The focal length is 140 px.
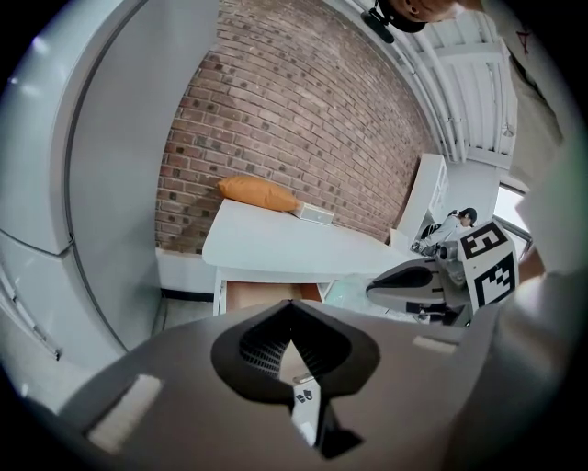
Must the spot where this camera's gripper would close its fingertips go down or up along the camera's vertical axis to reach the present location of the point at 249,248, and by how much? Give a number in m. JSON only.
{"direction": "up", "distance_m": 0.026}

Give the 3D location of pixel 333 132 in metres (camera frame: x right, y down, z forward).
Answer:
(0.269, -0.673, 0.775)

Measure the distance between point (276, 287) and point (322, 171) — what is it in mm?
769

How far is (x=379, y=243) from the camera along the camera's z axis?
1.024 m

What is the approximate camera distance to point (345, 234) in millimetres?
838

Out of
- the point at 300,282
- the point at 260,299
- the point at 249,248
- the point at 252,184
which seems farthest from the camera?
the point at 252,184

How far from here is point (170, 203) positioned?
0.582 metres

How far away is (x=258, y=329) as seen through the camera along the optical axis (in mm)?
70

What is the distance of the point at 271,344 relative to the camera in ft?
0.261

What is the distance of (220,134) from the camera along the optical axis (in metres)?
0.557

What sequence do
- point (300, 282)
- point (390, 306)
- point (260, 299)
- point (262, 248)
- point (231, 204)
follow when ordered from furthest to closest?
1. point (231, 204)
2. point (260, 299)
3. point (300, 282)
4. point (262, 248)
5. point (390, 306)

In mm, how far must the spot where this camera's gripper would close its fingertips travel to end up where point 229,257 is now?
144

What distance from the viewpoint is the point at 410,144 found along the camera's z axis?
1146 millimetres

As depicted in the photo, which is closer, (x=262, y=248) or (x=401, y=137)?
(x=262, y=248)

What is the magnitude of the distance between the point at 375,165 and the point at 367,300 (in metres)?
1.265

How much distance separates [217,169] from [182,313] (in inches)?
35.86

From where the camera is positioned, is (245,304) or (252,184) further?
(252,184)

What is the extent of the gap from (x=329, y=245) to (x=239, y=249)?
1.076ft

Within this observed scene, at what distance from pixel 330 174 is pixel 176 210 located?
0.962 meters

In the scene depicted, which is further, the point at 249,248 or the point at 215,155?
the point at 215,155

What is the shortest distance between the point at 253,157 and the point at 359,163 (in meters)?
0.805

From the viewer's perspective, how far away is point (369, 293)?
176 mm

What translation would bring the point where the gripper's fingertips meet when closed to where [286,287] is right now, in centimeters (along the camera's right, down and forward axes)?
(-2.9, 13.9, 37.3)

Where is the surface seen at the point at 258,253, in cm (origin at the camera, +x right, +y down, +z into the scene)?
(-6.2, 3.5, 25.2)

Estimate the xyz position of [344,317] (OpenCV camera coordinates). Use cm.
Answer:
(3.2, 5.1, 7.4)

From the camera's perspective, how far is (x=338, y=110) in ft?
2.371

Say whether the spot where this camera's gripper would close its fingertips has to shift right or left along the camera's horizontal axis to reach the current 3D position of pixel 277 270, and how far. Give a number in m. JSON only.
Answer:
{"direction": "left", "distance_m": 0.033}
